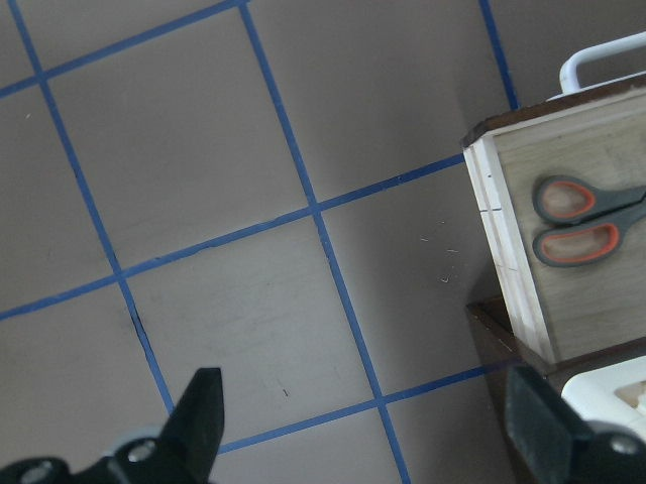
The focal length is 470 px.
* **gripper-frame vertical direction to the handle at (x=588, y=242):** up
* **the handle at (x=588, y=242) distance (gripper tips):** 31.5cm
